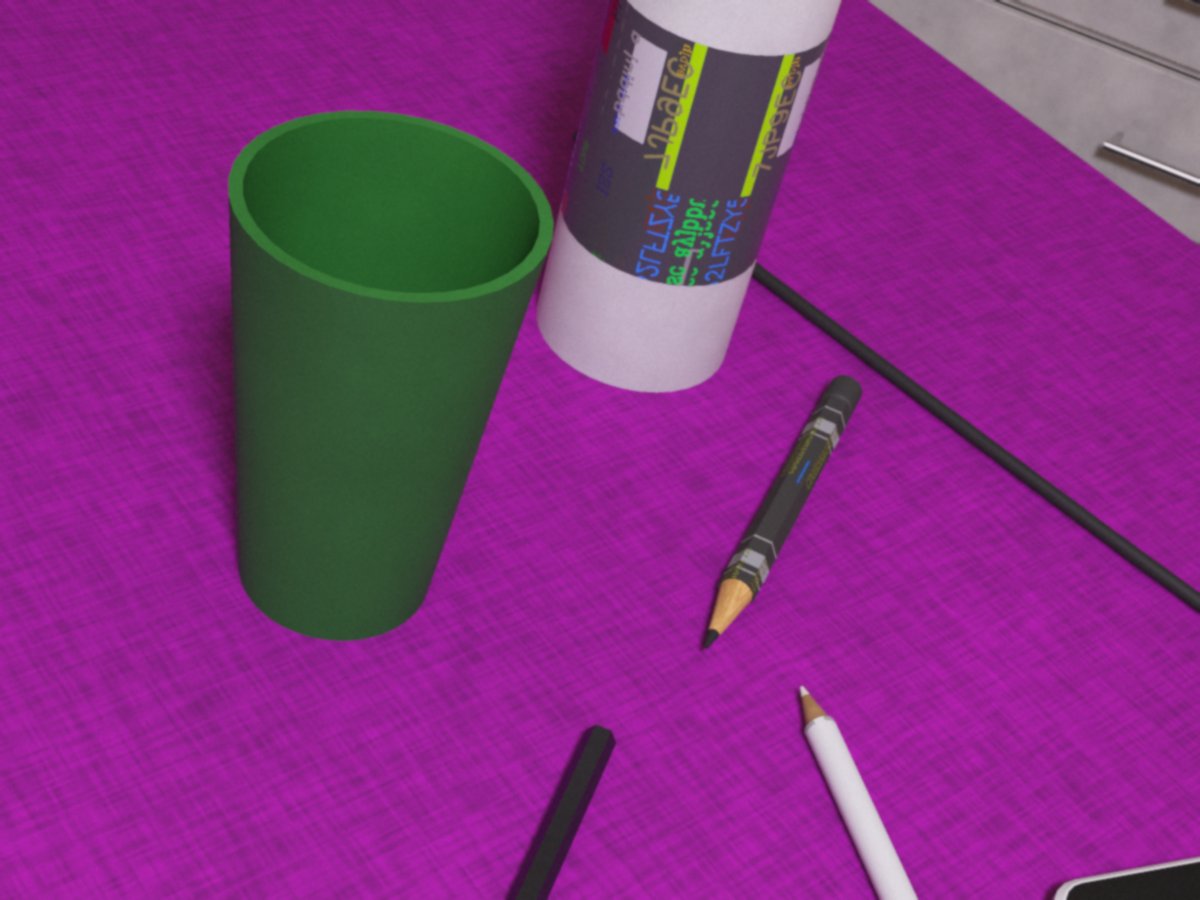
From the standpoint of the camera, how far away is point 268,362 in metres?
0.382

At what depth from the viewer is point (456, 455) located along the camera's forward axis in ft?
1.332

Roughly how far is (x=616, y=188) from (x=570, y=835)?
0.601 feet

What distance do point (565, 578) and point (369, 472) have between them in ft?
0.301

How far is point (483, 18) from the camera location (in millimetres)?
682

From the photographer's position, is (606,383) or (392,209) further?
(606,383)

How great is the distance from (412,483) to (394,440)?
1.7 centimetres

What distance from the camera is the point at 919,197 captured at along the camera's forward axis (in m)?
0.651

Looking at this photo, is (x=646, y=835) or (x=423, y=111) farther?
(x=423, y=111)

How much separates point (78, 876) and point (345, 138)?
170 mm

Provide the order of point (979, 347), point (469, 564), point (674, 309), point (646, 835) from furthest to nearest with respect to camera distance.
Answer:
point (979, 347), point (674, 309), point (469, 564), point (646, 835)

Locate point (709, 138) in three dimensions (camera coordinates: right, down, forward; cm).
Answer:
(2.9, -8.3, 47.8)

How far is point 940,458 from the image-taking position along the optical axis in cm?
54.2

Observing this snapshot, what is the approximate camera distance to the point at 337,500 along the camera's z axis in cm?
40.2

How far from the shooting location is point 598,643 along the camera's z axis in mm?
457

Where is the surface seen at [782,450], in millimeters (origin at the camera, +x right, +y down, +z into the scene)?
(54, 0, 529)

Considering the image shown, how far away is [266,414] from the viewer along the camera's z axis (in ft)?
1.290
